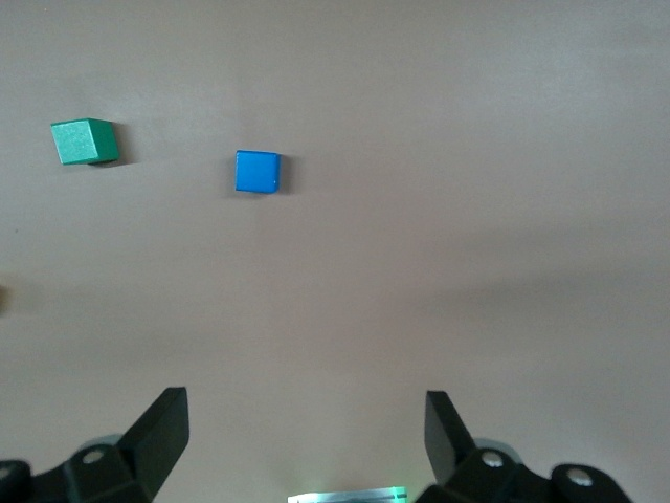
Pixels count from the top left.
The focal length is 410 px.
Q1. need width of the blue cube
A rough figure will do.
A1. approximately 0.06 m

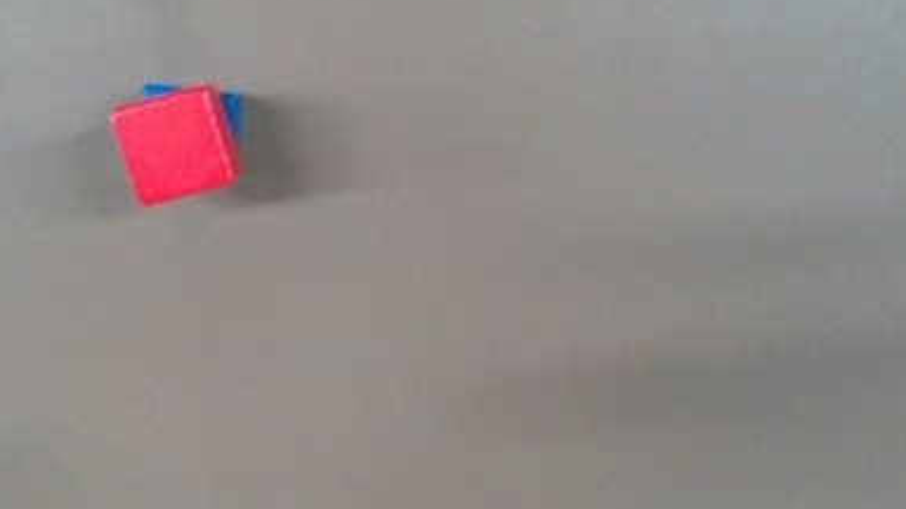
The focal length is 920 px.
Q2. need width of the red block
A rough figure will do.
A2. approximately 0.05 m

